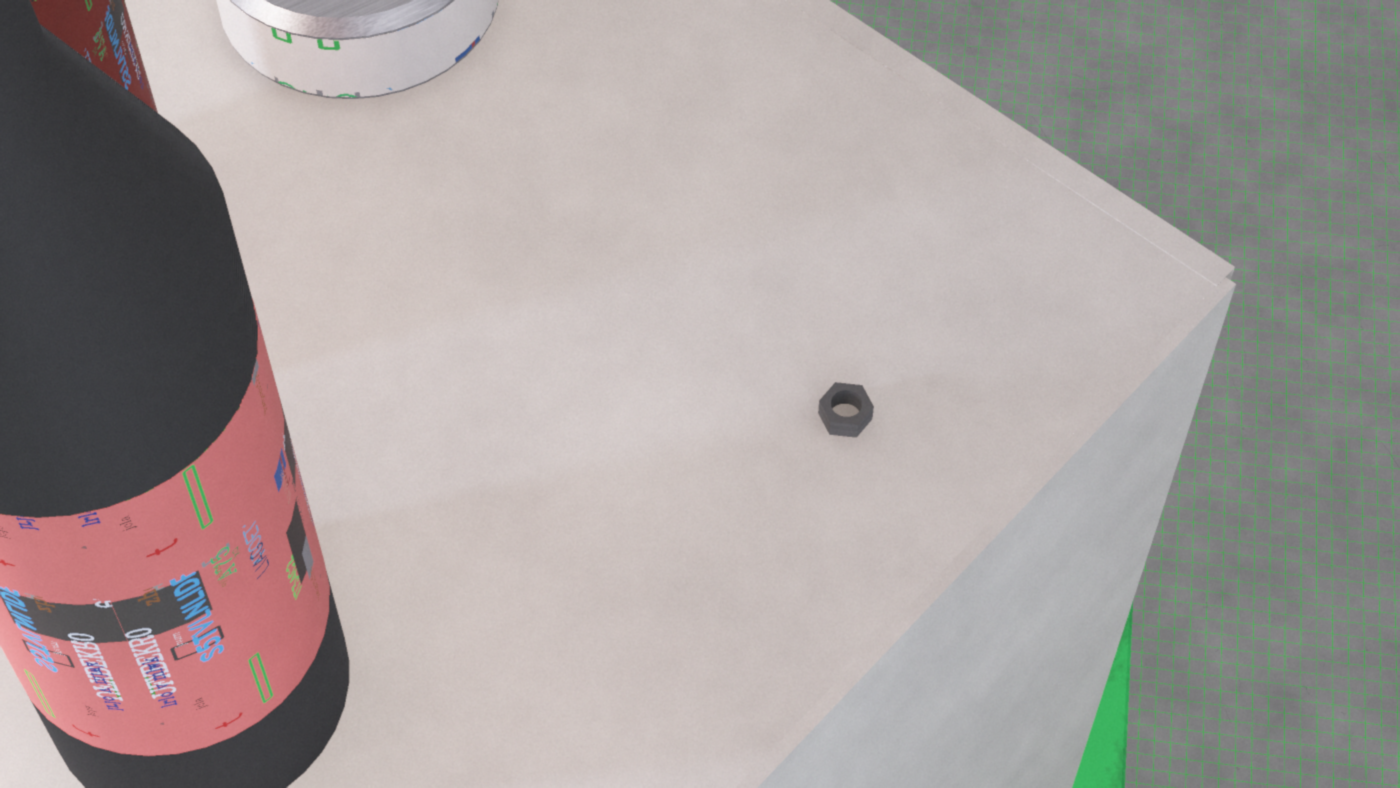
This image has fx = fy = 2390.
What is the distance between the camera and the nut at x=845, y=397? Tell me briefly.
Roughly 648 millimetres from the viewpoint.

Which is closer to the camera if you compare pixel x=873, y=445 and pixel x=1199, y=524? Tell me briefly.
The closer one is pixel x=873, y=445.

If I'm looking through this camera, how far away is pixel x=853, y=538? Tell me briefly.
628 millimetres, roughly.

How far is pixel x=1358, y=453 from me, looking through this camera? Tell me briefly.
Depth: 2168 millimetres.

